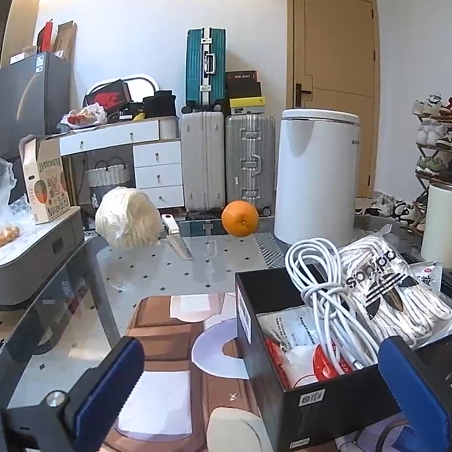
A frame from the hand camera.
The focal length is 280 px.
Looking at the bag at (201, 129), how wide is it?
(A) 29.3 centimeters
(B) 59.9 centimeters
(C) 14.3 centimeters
(A) 29.3 centimeters
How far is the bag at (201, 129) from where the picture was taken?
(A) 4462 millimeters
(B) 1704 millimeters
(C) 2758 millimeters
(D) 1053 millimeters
(B) 1704 millimeters
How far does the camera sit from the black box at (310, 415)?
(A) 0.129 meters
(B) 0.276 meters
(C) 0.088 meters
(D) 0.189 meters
(A) 0.129 meters
